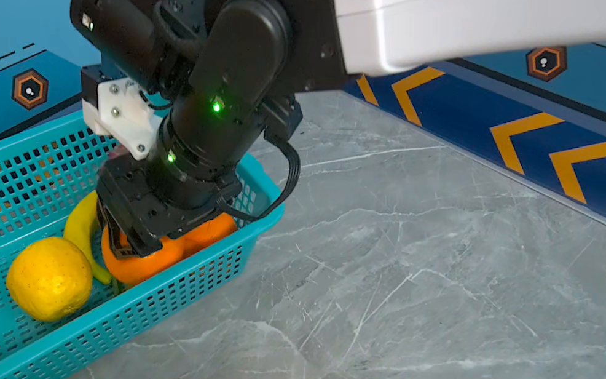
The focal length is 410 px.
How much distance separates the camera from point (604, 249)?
525 millimetres

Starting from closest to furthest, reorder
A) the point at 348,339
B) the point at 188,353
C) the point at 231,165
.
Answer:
the point at 231,165 → the point at 188,353 → the point at 348,339

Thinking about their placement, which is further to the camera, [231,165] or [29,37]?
[29,37]

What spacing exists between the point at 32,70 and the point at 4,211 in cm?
16.5

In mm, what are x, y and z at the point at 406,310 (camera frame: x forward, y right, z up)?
(444, 106, -121)

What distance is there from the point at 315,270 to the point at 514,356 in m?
0.207

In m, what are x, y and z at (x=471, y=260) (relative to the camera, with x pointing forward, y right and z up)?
(0.497, 0.186, -0.078)

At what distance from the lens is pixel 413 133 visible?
650 millimetres

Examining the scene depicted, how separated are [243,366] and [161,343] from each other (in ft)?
0.283

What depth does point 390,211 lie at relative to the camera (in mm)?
539

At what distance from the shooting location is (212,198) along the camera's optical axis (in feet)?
1.014

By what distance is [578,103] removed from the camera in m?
0.590

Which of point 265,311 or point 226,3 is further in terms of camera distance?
point 265,311

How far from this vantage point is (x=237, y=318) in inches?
16.36

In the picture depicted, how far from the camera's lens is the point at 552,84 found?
599 mm

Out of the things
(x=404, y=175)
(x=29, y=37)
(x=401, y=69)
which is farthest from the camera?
(x=404, y=175)

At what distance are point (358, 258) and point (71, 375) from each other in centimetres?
32.5

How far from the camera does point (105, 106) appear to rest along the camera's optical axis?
309 millimetres

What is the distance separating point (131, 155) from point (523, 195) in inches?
19.38

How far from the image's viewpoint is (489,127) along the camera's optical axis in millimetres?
673

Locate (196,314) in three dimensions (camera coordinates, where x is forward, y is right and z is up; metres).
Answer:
(0.415, -0.113, -0.123)

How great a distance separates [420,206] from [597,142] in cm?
24.0

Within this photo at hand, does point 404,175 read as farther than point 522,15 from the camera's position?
Yes
